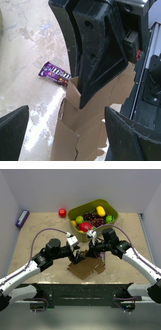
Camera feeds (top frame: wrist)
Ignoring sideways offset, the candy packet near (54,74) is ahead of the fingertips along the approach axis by 0.218m.
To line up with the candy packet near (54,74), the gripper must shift left.
